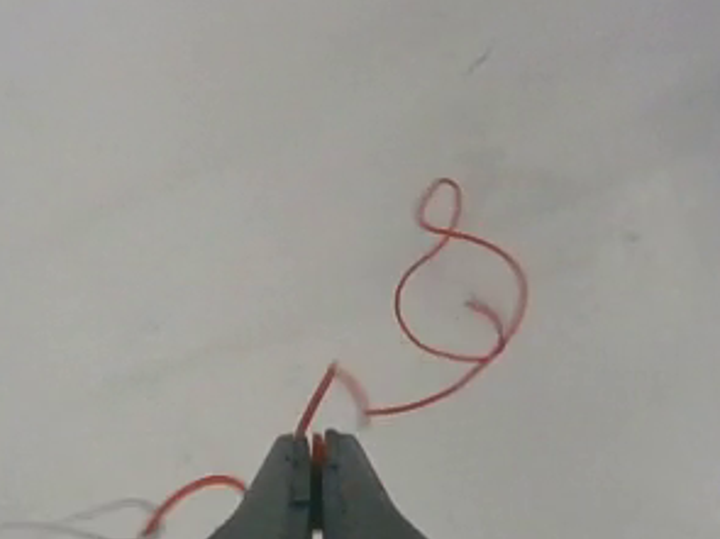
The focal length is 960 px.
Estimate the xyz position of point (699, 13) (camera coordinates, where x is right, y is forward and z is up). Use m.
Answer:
(0.119, 0.345, 0.089)

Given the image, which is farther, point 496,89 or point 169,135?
point 169,135

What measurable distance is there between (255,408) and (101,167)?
0.461 ft

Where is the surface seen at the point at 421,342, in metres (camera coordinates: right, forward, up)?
(0.026, 0.414, -0.032)

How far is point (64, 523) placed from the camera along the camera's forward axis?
529mm

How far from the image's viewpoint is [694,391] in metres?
0.370

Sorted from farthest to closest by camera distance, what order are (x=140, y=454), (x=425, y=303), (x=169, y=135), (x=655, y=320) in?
(x=140, y=454) → (x=169, y=135) → (x=425, y=303) → (x=655, y=320)

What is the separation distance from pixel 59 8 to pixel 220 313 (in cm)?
16.5

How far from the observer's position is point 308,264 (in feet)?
1.408

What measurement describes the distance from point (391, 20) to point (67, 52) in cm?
17.0

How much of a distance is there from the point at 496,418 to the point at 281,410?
0.106 meters

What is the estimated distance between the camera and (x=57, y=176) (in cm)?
48.0

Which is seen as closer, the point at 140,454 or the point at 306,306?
the point at 306,306

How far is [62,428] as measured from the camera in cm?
51.5

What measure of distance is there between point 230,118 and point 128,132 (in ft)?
0.191

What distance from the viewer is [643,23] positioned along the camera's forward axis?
0.353 meters

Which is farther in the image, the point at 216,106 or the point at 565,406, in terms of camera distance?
the point at 216,106

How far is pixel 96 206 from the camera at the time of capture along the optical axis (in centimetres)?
47.3

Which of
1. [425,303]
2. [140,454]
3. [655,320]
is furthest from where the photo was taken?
[140,454]

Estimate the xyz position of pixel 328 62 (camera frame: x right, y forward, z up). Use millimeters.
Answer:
(-14, 407, 86)

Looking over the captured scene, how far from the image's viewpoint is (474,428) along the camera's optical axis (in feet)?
1.350

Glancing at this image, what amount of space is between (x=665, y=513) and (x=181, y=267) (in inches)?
9.62

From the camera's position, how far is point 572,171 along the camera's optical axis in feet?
1.225
